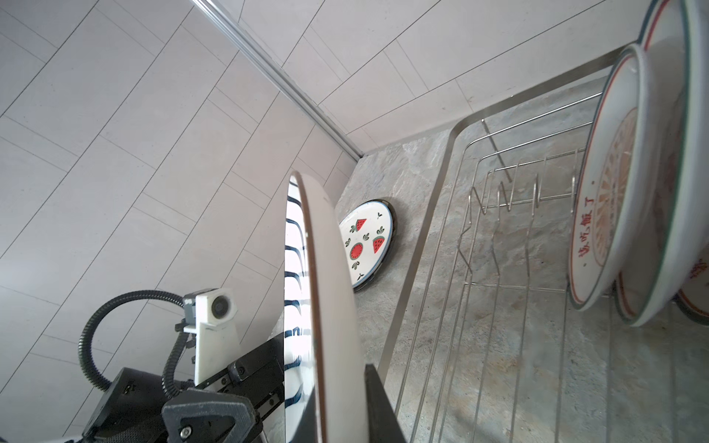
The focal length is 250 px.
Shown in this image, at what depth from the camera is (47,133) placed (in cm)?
50.8

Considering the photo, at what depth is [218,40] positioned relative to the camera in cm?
64.7

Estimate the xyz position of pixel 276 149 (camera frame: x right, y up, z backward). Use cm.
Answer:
(-19.3, 24.8, -73.8)

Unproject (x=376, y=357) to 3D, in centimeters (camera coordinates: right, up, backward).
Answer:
(5.5, -17.5, -39.3)

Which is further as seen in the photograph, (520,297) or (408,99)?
(408,99)

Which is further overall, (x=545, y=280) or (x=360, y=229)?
(x=360, y=229)

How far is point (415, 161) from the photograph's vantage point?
1.880 ft

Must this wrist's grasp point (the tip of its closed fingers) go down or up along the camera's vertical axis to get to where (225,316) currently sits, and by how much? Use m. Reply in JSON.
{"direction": "down", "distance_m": 0.025}

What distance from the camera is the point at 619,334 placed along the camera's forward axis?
218 mm

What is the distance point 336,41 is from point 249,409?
639 mm

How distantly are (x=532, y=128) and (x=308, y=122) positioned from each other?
0.593m

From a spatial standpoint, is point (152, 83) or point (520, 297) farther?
point (152, 83)

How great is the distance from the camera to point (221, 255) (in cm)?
67.9

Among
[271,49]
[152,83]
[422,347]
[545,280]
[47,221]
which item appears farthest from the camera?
[271,49]

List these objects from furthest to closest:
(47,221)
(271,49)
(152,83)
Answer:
1. (271,49)
2. (152,83)
3. (47,221)

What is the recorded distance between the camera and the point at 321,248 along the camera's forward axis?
0.245ft

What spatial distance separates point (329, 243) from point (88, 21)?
820 millimetres

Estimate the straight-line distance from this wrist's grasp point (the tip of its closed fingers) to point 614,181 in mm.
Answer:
261

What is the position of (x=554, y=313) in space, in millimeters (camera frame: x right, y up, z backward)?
(222, -72, -258)

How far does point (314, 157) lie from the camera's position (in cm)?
79.7

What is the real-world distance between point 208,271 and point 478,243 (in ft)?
2.093

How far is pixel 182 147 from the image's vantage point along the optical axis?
0.623 m

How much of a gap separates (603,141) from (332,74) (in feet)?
1.858

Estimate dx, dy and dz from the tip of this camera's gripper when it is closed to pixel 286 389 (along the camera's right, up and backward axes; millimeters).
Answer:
(-43, -62, -105)

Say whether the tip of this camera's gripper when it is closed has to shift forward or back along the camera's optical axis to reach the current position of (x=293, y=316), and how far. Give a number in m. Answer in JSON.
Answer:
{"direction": "forward", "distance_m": 0.099}

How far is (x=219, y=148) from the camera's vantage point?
2.174 ft

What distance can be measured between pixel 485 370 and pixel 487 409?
3.5cm
